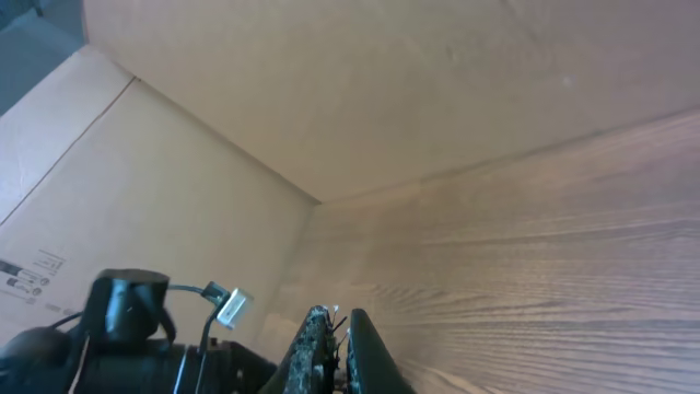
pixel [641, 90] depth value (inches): 17
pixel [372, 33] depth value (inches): 21
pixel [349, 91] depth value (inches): 26
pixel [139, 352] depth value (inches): 14
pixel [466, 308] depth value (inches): 21
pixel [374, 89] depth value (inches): 25
